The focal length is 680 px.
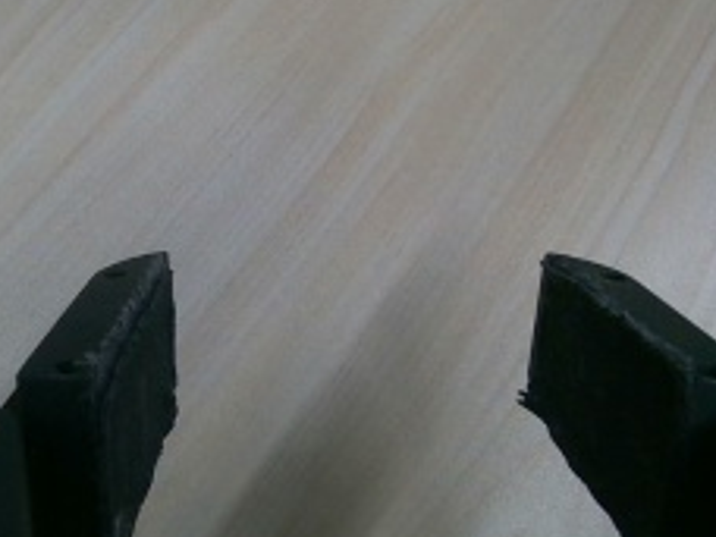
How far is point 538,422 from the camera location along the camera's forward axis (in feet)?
0.467

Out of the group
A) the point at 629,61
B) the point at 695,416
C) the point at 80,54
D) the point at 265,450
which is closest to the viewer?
the point at 695,416

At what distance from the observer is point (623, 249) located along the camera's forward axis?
6.24 inches

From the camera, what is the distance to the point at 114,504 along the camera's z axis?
7.1 centimetres

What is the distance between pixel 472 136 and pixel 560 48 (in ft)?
0.118

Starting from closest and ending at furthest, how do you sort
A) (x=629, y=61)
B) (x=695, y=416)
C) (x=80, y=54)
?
(x=695, y=416) → (x=80, y=54) → (x=629, y=61)

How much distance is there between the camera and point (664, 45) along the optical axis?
0.180 m

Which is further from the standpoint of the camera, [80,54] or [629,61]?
[629,61]

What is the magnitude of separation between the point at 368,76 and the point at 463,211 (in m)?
0.040

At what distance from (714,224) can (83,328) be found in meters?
0.144

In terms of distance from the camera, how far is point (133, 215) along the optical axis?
0.474 feet

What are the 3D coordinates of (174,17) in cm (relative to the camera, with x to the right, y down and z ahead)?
(-4.5, -6.2, 16.2)

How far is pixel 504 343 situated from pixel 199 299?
2.54 inches

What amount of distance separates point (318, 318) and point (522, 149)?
0.210 ft

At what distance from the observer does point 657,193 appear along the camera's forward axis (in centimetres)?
16.5

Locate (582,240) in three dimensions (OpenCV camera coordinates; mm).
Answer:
(50, -6, 158)

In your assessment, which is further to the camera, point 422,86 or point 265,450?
point 422,86

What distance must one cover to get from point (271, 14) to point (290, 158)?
0.133ft

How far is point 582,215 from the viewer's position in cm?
16.0

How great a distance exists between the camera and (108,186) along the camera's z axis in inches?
5.74

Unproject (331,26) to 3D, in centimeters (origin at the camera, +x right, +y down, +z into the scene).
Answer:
(-0.7, -6.0, 16.8)

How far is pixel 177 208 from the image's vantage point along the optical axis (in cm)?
14.6

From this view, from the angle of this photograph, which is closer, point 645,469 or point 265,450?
point 645,469
